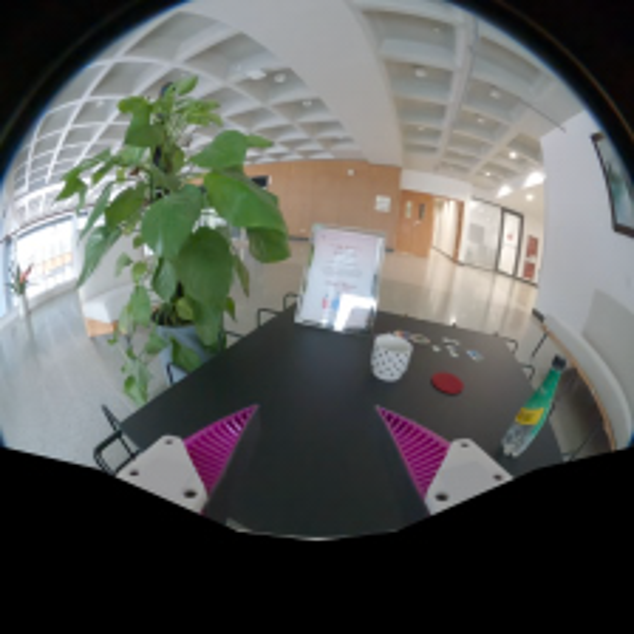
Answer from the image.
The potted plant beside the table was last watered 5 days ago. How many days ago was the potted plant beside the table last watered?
The potted plant was last watered 5 days ago.
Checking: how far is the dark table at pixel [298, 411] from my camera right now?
16.9 inches
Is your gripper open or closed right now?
My gripper is open, with its two fingers spread apart.
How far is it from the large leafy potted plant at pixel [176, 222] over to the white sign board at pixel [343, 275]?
20.1 inches
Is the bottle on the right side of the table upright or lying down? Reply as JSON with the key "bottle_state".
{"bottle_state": "upright"}
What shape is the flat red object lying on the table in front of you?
The flat red object is round, like a disc.
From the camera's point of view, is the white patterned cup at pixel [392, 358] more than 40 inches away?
no
